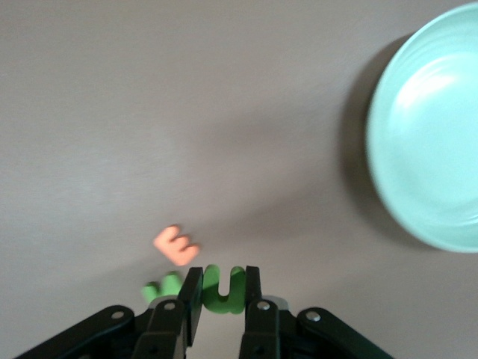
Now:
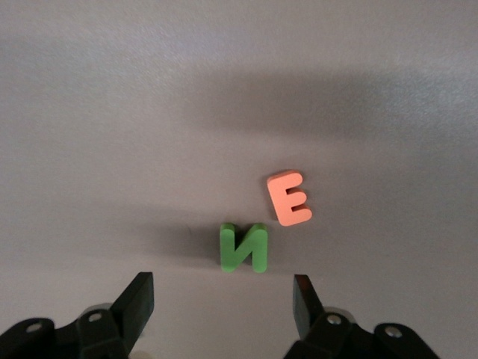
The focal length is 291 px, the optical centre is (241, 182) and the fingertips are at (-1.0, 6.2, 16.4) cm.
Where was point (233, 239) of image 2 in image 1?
[155, 290]
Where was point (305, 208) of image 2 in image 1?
[191, 246]
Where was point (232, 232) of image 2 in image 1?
[153, 287]
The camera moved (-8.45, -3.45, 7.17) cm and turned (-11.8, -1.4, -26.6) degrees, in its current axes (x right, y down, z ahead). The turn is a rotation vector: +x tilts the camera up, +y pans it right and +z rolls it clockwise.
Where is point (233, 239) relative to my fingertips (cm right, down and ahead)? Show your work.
In image 1: (155, 290)
Lens distortion: small
Without the rotation = (155, 290) rotated by (11.8, 1.4, 26.6) degrees = (141, 182)
Parallax in x = 141 - 233 = -92 px
Pixels from centre = 141 - 241 = -100 px
Depth = (focal length * move right - pixels from centre * move ahead) / parallax = (291 * (-8.45) - (-100) * 7.17) / (-92) = (-2458.95 - (-717)) / (-92) = -1741.95 / (-92) = 18.9 cm
Right of the camera = (x - centre x) * depth / focal length = (233 - 241) * 18.9 / 291 = -0.5 cm
Down from the camera = (y - centre y) * depth / focal length = (239 - 182) * 18.9 / 291 = 3.7 cm
From the fingertips = (right, down, depth) - fingertips = (-0.5, 3.7, 18.9) - (-1.0, 6.2, 16.4) = (0.5, -2.5, 2.5) cm
Between the fingers? no
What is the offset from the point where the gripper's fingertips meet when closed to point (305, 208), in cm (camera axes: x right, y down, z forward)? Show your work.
In image 1: (191, 246)
Lens distortion: small
Without the rotation = (191, 246) rotated by (11.8, 1.4, 26.6) degrees = (189, 160)
Parallax in x = 189 - 305 = -116 px
Pixels from centre = 189 - 241 = -52 px
Depth = (focal length * move right - pixels from centre * move ahead) / parallax = (291 * (-8.45) - (-52) * 7.17) / (-116) = (-2458.95 - (-372.84)) / (-116) = -2086.11 / (-116) = 18.0 cm
Right of the camera = (x - centre x) * depth / focal length = (305 - 241) * 18.0 / 291 = 4.0 cm
Down from the camera = (y - centre y) * depth / focal length = (208 - 182) * 18.0 / 291 = 1.6 cm
From the fingertips = (right, down, depth) - fingertips = (4.0, 1.6, 18.0) - (-1.0, 6.2, 16.4) = (5.0, -4.6, 1.6) cm
Between the fingers? no
